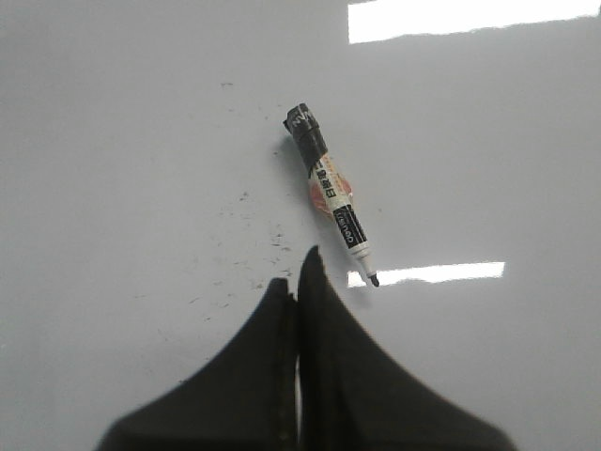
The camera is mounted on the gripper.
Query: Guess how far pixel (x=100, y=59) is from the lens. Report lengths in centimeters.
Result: About 37 centimeters
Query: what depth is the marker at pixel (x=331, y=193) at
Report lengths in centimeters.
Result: About 32 centimeters
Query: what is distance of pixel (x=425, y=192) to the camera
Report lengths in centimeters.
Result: About 34 centimeters
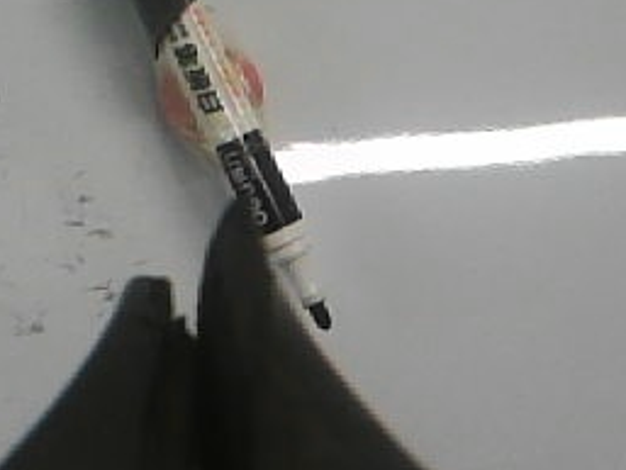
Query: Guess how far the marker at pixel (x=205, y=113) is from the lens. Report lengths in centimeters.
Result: About 32 centimeters
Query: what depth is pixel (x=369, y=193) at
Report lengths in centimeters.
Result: About 35 centimeters
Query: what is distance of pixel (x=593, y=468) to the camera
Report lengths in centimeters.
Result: About 36 centimeters
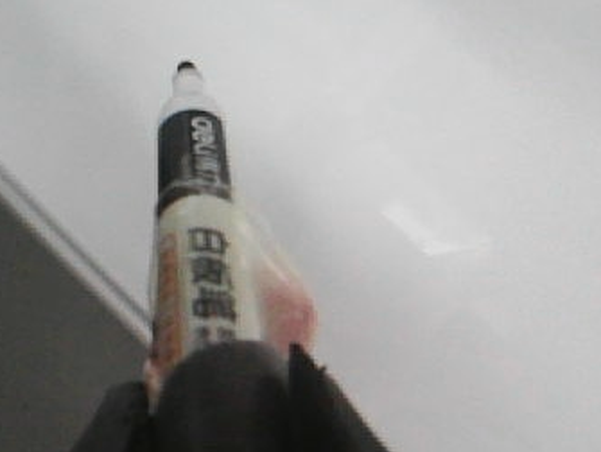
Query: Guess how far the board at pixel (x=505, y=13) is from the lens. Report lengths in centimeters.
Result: About 29 centimeters
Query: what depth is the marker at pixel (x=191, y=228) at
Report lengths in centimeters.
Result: About 13 centimeters
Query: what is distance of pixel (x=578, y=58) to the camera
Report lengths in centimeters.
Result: About 29 centimeters
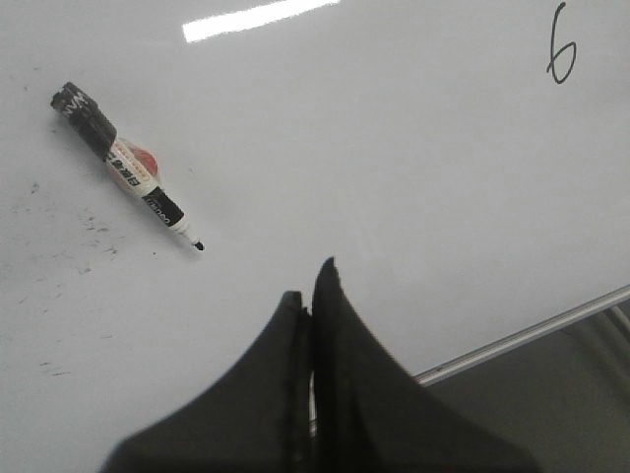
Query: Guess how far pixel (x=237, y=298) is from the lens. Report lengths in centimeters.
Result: About 40 centimeters
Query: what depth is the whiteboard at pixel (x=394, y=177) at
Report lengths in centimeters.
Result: About 40 centimeters
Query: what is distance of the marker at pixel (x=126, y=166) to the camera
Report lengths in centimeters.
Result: About 31 centimeters
